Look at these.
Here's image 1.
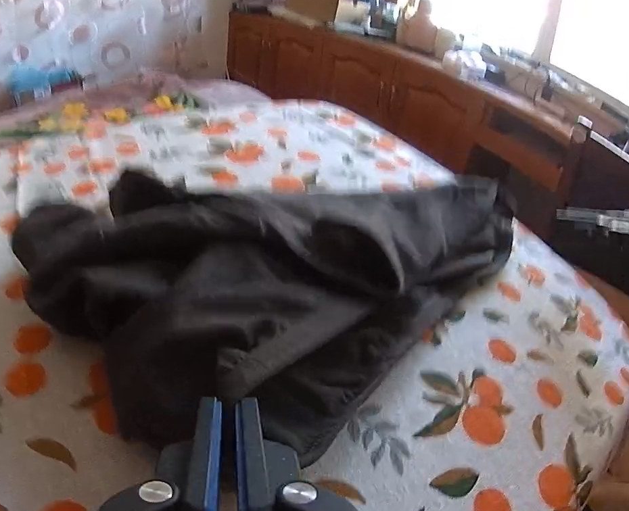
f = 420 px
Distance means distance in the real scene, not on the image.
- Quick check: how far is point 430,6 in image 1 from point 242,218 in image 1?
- About 175.0 centimeters.
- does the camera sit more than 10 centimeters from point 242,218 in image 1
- Yes.
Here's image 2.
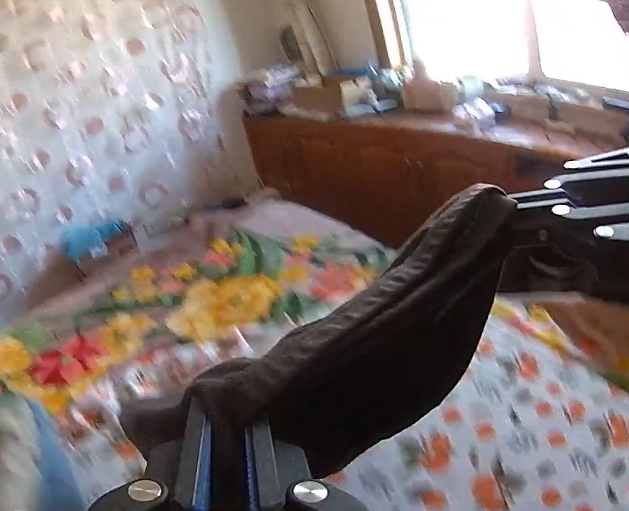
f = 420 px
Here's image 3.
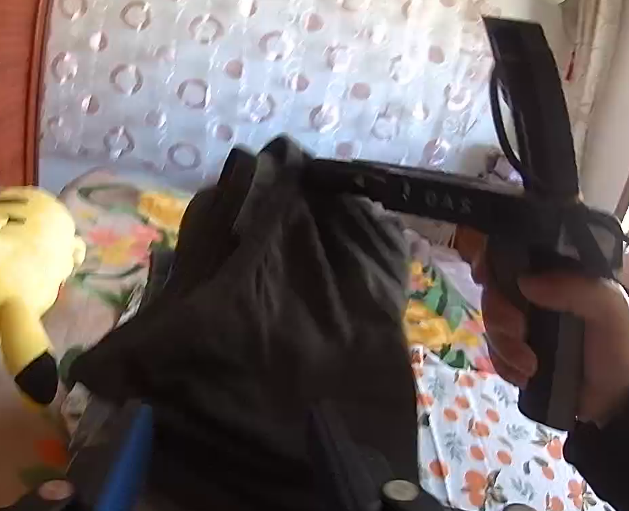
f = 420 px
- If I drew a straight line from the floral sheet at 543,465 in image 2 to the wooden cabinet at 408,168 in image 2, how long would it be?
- About 142.0 centimeters.
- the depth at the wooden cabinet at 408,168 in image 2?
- About 161.0 centimeters.
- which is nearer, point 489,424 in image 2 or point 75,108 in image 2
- Point 489,424 in image 2.
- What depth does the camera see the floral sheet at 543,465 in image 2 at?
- About 29.8 centimeters.
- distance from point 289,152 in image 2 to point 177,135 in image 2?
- About 57.5 centimeters.
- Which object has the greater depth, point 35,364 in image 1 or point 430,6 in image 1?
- Point 430,6 in image 1.
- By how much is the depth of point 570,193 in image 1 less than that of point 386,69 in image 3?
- 116.9 centimeters.
